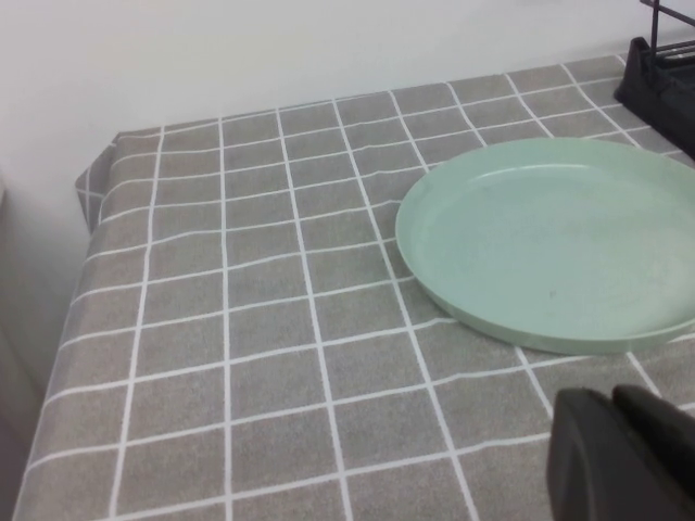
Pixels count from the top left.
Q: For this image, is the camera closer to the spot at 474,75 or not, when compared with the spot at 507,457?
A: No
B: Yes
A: A: No
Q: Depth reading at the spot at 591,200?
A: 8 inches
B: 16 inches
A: B: 16 inches
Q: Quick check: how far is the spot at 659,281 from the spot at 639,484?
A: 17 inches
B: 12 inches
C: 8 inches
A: B: 12 inches
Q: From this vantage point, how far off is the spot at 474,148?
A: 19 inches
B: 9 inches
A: A: 19 inches
